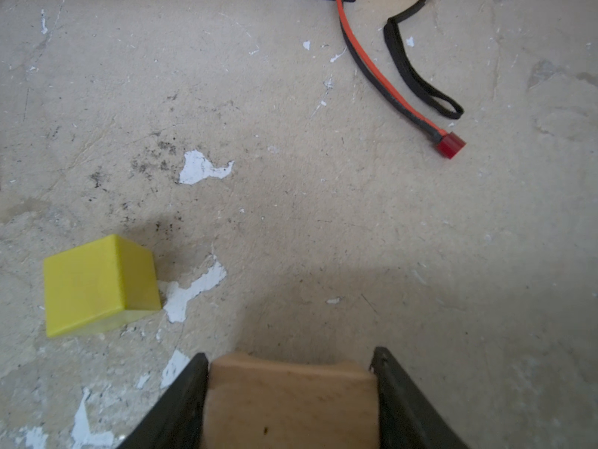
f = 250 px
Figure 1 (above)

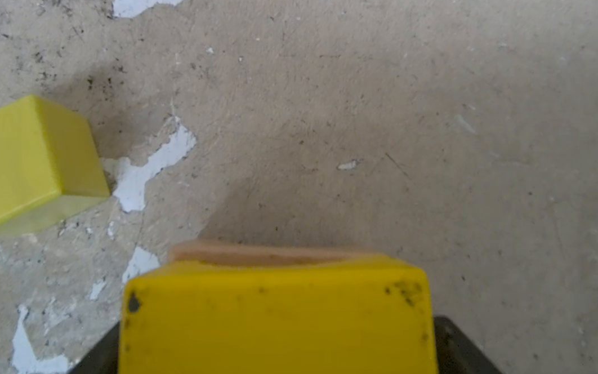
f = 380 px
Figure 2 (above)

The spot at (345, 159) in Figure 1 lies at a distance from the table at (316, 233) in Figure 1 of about 1.8 in.
